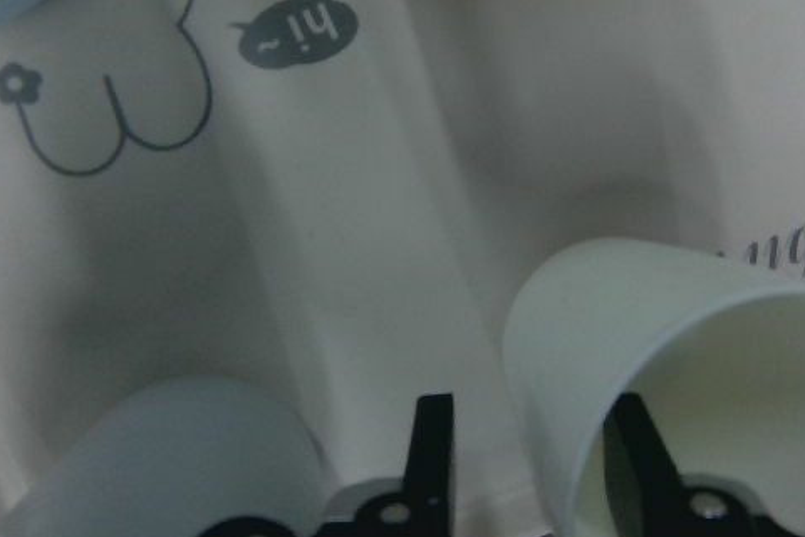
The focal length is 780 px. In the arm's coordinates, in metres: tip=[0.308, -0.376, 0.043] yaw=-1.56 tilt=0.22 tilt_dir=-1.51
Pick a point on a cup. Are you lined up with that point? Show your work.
Cup: at (794, 390)
Where the gripper would land: (529, 441)
Error right in the picture ~ 0.061 m
Error up in the picture ~ 0.004 m
Picture right, in the arm's axes = (cos(yaw), sin(yaw)) = (cos(-1.56), sin(-1.56)) = (0.011, -1.000)
Picture up, in the arm's axes = (-sin(yaw), cos(yaw)) = (1.000, 0.011)
Move = error right * picture right + error up * picture up = 0.061 * (0.011, -1.000) + 0.004 * (1.000, 0.011) = (0.005, -0.061) m
New position = tip + move = (0.308, -0.376) + (0.005, -0.061) = (0.313, -0.437) m
Length of the move = sqrt(0.005**2 + (-0.061)**2) = 0.061 m
Lined up (within 0.02 m)? 0.061 >= 0.02, so no
